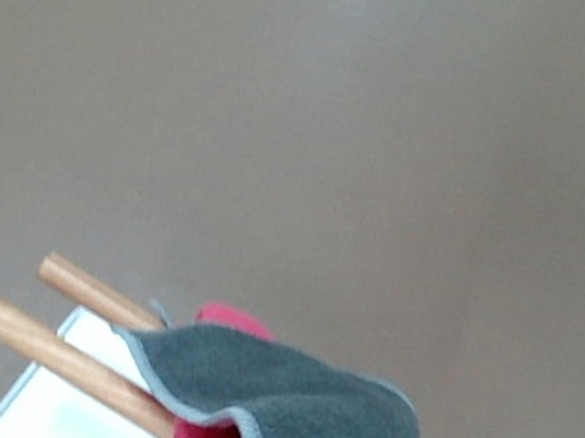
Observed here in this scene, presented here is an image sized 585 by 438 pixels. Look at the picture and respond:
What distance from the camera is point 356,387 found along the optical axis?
23.4cm

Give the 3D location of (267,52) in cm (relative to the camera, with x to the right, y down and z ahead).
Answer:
(-2.0, -12.7, 57.2)

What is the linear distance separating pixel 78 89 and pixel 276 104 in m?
0.144

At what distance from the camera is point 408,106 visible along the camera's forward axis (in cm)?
58.0

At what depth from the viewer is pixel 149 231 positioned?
0.465 meters

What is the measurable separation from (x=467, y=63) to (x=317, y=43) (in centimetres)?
13.0

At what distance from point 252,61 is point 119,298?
0.284 metres

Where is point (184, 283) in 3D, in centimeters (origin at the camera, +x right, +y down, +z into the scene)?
(-6.9, 4.2, 45.2)

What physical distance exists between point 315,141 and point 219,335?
1.018 ft

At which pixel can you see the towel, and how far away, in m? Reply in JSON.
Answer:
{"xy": [295, 424], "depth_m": 0.174}

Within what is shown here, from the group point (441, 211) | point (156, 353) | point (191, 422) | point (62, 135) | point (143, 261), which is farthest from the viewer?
point (441, 211)

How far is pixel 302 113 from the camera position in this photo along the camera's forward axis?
21.61 inches

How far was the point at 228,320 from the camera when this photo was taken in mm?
311

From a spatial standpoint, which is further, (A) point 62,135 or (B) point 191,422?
(A) point 62,135

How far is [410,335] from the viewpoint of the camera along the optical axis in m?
0.475

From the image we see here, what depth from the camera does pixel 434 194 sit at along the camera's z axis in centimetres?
54.1

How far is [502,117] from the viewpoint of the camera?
1.970 ft

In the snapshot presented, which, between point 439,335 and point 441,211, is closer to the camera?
point 439,335
